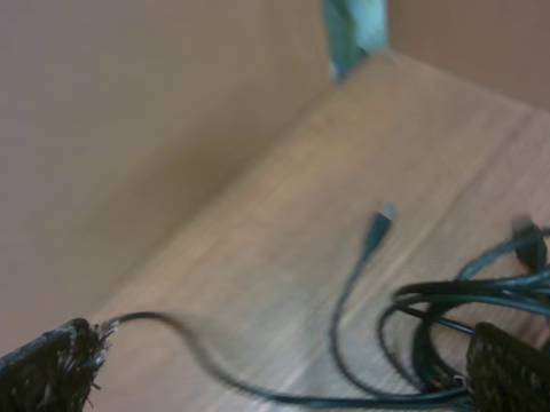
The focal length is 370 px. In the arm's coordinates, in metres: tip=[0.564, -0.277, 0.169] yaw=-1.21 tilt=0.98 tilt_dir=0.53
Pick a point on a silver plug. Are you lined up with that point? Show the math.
Silver plug: pixel (380, 229)
Going straight down, the gripper lands at: (354, 389)
Error right in the picture ≈ 0.029 m
Error up in the picture ≈ 0.115 m
Picture right, in the arm's axes = (cos(yaw), sin(yaw)) = (cos(-1.21), sin(-1.21)) = (0.353, -0.936)
Picture up, in the arm's axes = (-sin(yaw), cos(yaw)) = (0.936, 0.353)
Move = error right × picture right + error up × picture up = 0.029 × (0.353, -0.936) + 0.115 × (0.936, 0.353) = (0.118, 0.013) m
Target = tip + move = (0.564, -0.277) + (0.118, 0.013) = (0.682, -0.264) m
Length of the move = √(0.118² + 0.013²) = 0.119 m
Lined up (within 0.02 m)? 0.119 ≥ 0.02, so no
